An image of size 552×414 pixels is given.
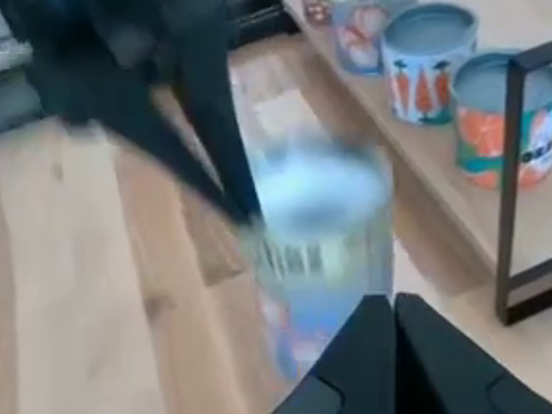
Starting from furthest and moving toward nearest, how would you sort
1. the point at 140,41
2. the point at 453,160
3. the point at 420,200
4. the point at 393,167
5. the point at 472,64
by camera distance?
the point at 393,167, the point at 420,200, the point at 453,160, the point at 472,64, the point at 140,41

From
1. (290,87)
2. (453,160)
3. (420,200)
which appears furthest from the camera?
(290,87)

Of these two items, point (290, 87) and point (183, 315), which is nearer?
point (183, 315)

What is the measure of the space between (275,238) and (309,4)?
361mm

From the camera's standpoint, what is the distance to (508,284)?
0.327 m

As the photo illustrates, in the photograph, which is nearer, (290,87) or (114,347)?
(114,347)

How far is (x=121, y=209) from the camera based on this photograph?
1.660 feet

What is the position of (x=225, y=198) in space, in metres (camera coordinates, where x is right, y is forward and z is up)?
(-0.019, 0.237, 0.003)

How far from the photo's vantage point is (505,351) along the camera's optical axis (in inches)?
13.44

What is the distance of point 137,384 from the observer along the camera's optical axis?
385mm

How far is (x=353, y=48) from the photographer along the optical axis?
46.8cm

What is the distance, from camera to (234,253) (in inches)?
17.44

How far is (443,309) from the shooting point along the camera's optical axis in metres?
0.370

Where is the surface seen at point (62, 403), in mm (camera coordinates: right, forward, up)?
(-130, 388, -120)

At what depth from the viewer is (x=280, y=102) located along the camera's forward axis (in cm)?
56.1

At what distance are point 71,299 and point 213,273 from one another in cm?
10.3

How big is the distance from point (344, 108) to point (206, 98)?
322 mm

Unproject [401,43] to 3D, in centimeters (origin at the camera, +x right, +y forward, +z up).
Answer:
(8.3, 40.6, 10.8)

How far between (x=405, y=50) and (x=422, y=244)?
0.415 feet

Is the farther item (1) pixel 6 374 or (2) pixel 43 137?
(2) pixel 43 137

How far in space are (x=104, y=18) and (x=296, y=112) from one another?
352 millimetres

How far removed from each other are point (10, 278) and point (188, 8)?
1.095 feet

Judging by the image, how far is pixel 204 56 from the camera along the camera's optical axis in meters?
0.221
